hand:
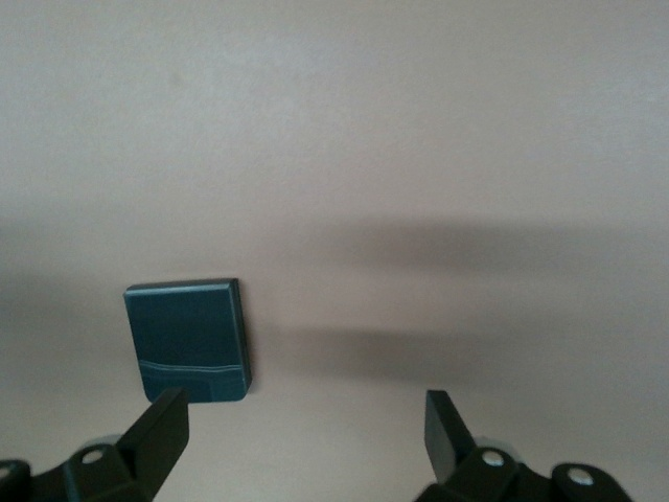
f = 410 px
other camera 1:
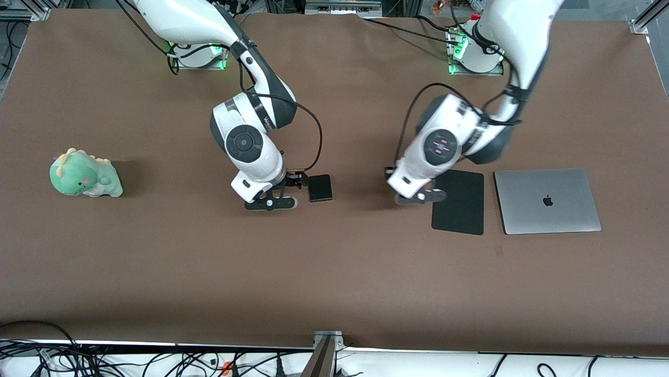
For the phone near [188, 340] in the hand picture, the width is 7.4 cm.
